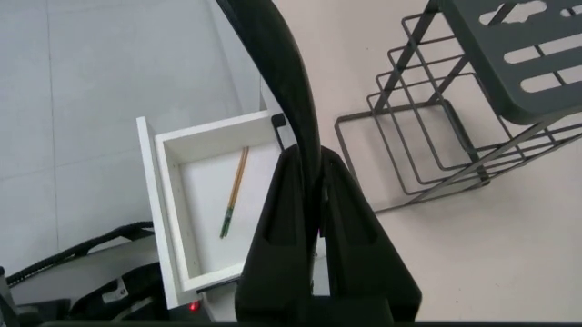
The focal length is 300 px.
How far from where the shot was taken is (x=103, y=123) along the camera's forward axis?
120.8cm

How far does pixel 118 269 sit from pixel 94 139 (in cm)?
66.3

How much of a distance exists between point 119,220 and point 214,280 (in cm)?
71.8

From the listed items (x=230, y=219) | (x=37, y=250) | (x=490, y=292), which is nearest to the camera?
(x=490, y=292)

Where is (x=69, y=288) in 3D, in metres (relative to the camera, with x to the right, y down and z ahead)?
(-0.531, 0.306, 0.713)

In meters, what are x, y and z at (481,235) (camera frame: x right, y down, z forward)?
(0.200, 0.077, 0.308)

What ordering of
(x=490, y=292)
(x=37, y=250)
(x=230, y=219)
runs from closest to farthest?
(x=490, y=292)
(x=230, y=219)
(x=37, y=250)

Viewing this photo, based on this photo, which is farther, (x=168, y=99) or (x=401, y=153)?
(x=168, y=99)

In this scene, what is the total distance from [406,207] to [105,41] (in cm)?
153.7

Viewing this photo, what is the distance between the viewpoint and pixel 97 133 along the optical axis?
3.917 ft

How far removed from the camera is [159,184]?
0.564 meters

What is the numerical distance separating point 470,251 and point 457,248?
0.013 meters

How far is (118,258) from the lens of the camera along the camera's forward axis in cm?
76.2

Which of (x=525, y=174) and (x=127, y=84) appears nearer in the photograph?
(x=525, y=174)

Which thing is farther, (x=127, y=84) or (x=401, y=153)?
(x=127, y=84)

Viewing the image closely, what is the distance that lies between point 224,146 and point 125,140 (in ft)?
2.198

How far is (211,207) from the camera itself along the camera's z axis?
70.7 centimetres

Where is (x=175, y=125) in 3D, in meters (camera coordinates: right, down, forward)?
(-0.455, -0.145, 1.181)

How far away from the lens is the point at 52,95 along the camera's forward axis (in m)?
1.263

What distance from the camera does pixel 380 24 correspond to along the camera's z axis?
35.4 centimetres

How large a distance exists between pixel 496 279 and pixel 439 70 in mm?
237

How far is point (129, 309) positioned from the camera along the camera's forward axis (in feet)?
2.445

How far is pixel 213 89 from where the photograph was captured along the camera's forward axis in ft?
4.046
